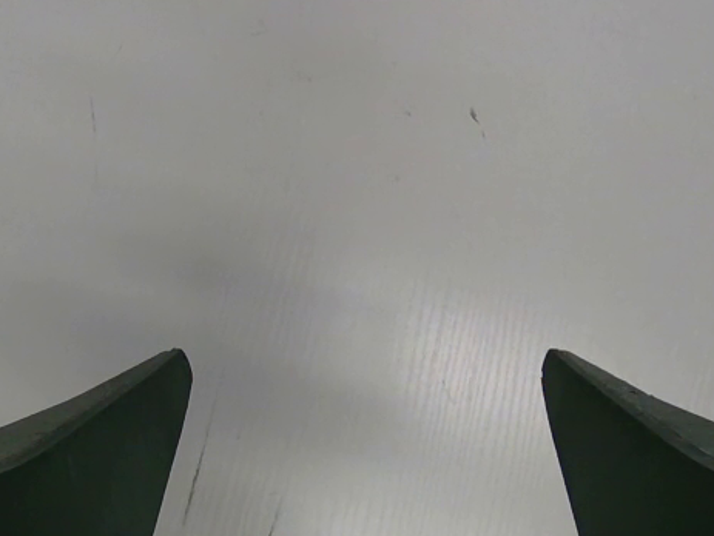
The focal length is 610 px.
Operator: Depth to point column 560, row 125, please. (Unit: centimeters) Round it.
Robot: The depth is 31 cm.
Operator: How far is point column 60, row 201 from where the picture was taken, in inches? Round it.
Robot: 11 in.
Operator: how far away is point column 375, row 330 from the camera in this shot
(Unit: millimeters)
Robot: Approximately 291 mm.
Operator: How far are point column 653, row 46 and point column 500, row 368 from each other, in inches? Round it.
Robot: About 7 in apart.
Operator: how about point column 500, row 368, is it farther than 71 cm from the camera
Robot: no
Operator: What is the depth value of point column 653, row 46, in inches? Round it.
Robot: About 12 in.
